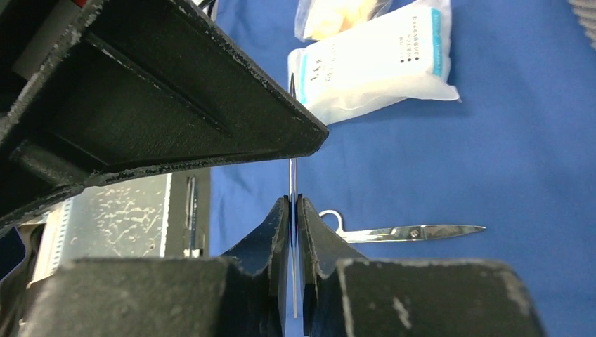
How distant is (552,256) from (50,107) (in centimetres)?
25.7

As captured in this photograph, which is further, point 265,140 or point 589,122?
point 589,122

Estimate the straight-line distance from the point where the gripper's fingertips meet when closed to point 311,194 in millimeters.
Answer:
149

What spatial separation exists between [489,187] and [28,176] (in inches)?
9.78

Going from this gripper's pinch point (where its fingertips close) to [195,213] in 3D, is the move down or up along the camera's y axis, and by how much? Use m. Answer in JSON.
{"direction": "down", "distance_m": 0.040}

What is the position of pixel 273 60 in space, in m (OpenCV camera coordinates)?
(-0.029, -0.138, 0.382)

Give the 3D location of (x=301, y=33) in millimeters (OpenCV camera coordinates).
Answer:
(6, -152, 337)

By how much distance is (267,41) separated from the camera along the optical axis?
39.9 cm

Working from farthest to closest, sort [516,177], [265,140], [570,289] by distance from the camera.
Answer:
[516,177] > [570,289] > [265,140]

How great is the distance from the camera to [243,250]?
82mm

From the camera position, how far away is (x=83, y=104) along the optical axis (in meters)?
0.091

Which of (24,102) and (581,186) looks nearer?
(24,102)

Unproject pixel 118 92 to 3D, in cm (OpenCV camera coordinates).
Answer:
(-5.4, -2.4, 9.2)

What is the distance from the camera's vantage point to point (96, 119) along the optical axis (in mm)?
93

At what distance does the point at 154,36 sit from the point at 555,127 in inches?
9.52

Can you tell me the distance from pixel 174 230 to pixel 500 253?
36.3 centimetres

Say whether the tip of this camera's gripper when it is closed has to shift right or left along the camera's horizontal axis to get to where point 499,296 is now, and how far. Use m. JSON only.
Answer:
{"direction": "right", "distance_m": 0.022}

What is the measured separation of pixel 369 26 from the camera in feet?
0.852

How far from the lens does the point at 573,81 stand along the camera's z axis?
20.1cm

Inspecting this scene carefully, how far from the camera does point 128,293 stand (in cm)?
3.1

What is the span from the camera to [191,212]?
1.293ft

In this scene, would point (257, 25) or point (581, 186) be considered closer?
point (581, 186)

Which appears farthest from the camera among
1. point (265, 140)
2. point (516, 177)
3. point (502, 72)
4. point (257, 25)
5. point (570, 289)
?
point (257, 25)

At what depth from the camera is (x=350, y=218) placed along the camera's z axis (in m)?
0.267

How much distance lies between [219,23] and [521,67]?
0.408m

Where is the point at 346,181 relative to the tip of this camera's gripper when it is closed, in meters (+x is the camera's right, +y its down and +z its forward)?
(0.047, -0.006, 0.129)

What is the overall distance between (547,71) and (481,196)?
9.9 centimetres
